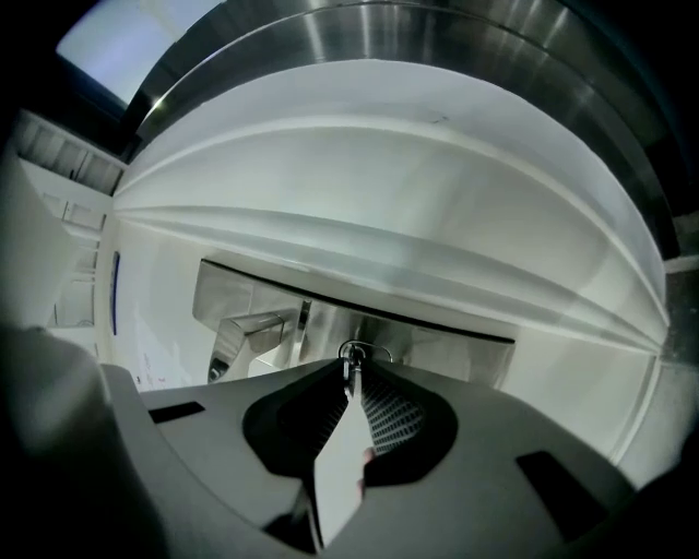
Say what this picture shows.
A wide-angle view from a gripper shows a white door-like surface with a long metal plate and a handle, and a pale flat piece near a small metal ring in front of it.

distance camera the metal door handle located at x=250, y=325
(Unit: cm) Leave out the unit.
8.9

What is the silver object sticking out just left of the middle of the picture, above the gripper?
It looks like a metal door handle.

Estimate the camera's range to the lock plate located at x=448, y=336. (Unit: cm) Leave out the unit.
10.8

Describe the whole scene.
A white panelled surface, which looks like a door turned sideways, fills most of the view and carries a long silver plate with a handle. The grey gripper is at the bottom, with a flat pale piece and a small metal ring in its middle. A shiny metal band curves across the top, and the corners of the picture are dark.

